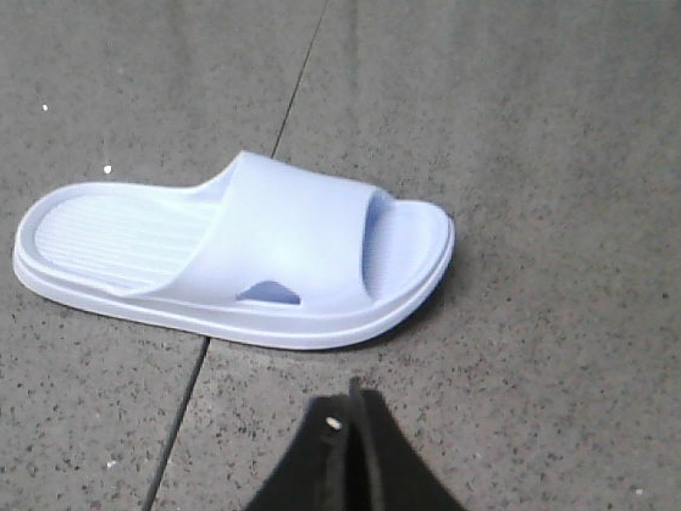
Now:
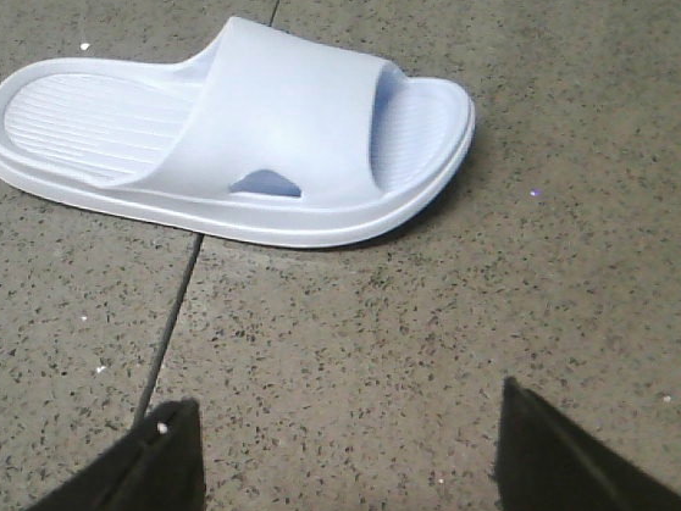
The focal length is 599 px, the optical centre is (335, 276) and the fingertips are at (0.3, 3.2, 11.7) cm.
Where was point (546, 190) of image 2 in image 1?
[521, 298]
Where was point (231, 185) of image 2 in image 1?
[238, 294]
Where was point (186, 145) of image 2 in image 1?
[200, 259]
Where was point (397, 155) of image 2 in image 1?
[387, 267]
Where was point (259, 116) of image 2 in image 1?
[265, 235]
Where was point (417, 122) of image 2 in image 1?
[404, 238]
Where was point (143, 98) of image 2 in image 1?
[161, 217]
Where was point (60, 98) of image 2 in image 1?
[86, 216]
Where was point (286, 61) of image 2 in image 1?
[289, 189]
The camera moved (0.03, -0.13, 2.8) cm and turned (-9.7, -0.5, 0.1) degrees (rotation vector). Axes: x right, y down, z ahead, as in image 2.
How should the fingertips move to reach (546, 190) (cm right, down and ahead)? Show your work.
Same point in image 1: (521, 298)
Lens distortion: small
Without the rotation = (521, 298) rotated by (9.7, 0.5, -0.1) degrees = (528, 196)
Disparity in x = 528 - 546 = -18 px
Pixels from centre = 528 - 335 = 193 px
Depth = (focal length · move right - pixels from centre · move ahead) / disparity = (599 · 0.03 - 193 · 2.8) / (-18) = (17.97 - 540.4) / (-18) = -522.43 / (-18) = 29.0 cm
Right of the camera = (x - centre x) · depth / focal length = (546 - 335) · 29.0 / 599 = 10.2 cm
Down from the camera = (y - centre y) · depth / focal length = (190 - 276) · 29.0 / 599 = -4.2 cm
From the fingertips = (right, down, depth) - fingertips = (10.2, -4.2, 29.0) - (0.3, 3.2, 11.7) = (9.9, -7.4, 17.3) cm
Is that point where the fingertips would close? no
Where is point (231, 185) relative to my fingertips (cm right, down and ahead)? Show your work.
Same point in image 1: (238, 294)
Lens distortion: small
Without the rotation = (238, 294) rotated by (9.7, 0.5, -0.1) degrees = (242, 192)
Disparity in x = 242 - 231 = 11 px
Pixels from centre = 242 - 335 = -93 px
Depth = (focal length · move right - pixels from centre · move ahead) / disparity = (599 · 0.03 - (-93) · 2.8) / 11 = (17.97 - (-260.4)) / 11 = 278.37 / 11 = 25.3 cm
Right of the camera = (x - centre x) · depth / focal length = (231 - 335) · 25.3 / 599 = -4.4 cm
Down from the camera = (y - centre y) · depth / focal length = (185 - 276) · 25.3 / 599 = -3.8 cm
From the fingertips = (right, down, depth) - fingertips = (-4.4, -3.8, 25.3) - (0.3, 3.2, 11.7) = (-4.7, -7.0, 13.6) cm
Is that point where the fingertips would close? no
